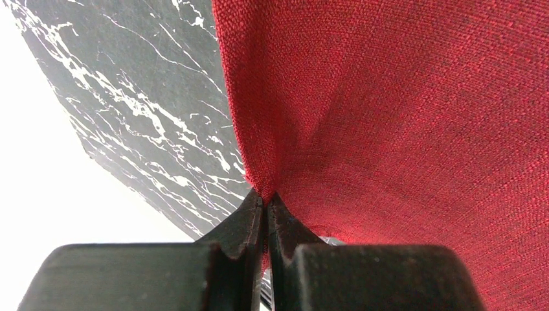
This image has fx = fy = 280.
The real-world distance between the spot at column 208, row 207 and the spot at column 498, row 197 is approximately 10.3in.
From the camera's viewpoint, the farther of the spot at column 498, row 197 and the spot at column 208, row 207 is the spot at column 208, row 207.
From the viewpoint of this photo, the spot at column 487, row 267 is 5.5in away.
In this image, the depth of the spot at column 219, row 103 is roughly 7.2in.
The photo places the spot at column 235, row 33 at a depth of 4.1in.
Of the spot at column 181, row 139 and the spot at column 461, row 128, the more remote from the camera is the spot at column 181, row 139.
